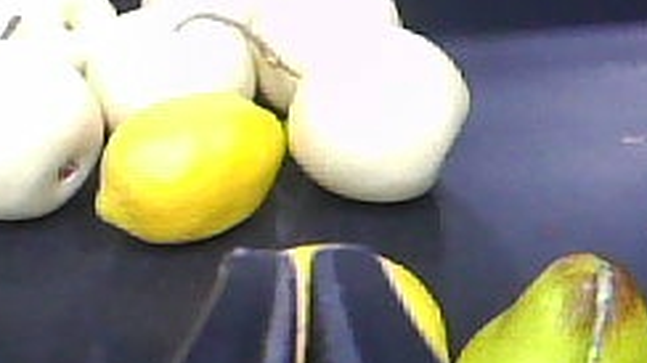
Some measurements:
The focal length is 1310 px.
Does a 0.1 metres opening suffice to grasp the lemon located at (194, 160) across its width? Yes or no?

yes

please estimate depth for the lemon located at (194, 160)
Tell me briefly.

Looking through the camera, the lemon located at (194, 160) is about 57.8 centimetres away.

